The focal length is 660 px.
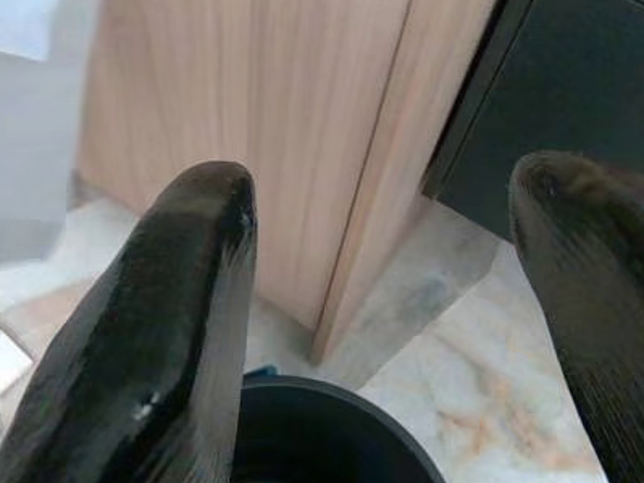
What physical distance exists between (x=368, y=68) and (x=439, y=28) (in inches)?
2.36

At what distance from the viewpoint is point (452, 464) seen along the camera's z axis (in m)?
0.819

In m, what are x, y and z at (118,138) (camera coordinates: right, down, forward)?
(-0.220, -0.112, 0.696)

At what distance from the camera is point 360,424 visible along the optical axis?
581 millimetres

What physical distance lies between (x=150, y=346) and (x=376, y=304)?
859 millimetres

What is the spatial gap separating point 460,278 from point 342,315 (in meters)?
0.253

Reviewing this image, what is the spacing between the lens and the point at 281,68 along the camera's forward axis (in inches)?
18.17

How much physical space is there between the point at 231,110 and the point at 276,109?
0.053 m

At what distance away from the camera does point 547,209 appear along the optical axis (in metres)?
0.084

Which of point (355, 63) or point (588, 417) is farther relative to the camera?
point (355, 63)

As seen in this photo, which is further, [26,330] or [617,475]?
[26,330]

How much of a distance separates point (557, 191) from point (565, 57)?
1.586 ft

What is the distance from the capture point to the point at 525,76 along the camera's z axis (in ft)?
1.792

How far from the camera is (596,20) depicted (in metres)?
0.480

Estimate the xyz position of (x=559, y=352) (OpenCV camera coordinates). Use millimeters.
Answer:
(32, 15, 90)

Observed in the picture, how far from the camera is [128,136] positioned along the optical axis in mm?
680

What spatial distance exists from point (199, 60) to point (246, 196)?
0.456m

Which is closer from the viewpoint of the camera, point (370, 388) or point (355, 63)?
point (355, 63)

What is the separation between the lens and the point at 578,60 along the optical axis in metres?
0.510

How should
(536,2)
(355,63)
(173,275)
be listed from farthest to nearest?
(536,2)
(355,63)
(173,275)

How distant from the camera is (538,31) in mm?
510

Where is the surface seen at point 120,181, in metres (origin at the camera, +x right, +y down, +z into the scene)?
(-0.248, -0.074, 0.792)

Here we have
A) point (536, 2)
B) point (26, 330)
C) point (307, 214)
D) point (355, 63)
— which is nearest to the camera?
point (355, 63)
